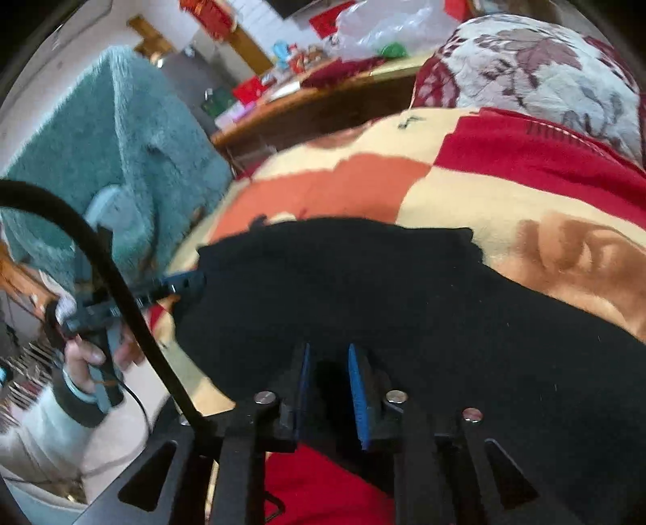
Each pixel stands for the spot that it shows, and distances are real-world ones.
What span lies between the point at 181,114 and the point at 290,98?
539 mm

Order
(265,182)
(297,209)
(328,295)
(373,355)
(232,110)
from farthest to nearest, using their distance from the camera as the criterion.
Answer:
(232,110), (265,182), (297,209), (328,295), (373,355)

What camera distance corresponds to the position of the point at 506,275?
121 millimetres

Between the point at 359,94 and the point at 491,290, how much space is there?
25.97 inches

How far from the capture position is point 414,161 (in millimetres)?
194

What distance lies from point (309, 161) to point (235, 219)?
13.5cm

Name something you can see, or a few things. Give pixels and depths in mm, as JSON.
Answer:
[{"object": "black pants", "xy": [363, 291], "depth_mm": 137}]

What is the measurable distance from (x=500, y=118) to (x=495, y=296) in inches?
8.51

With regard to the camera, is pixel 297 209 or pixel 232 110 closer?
pixel 297 209

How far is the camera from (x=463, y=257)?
12.4 cm

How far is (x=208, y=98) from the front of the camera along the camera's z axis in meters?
1.090

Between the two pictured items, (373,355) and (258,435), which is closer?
(258,435)

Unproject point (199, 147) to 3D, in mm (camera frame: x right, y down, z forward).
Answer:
(-216, -240, 343)

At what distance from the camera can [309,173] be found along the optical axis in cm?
29.3

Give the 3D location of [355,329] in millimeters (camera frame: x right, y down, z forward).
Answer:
(17, 23, 132)

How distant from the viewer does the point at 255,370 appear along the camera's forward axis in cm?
15.0

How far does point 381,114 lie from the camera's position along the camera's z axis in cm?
56.3

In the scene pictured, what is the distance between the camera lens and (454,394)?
96mm
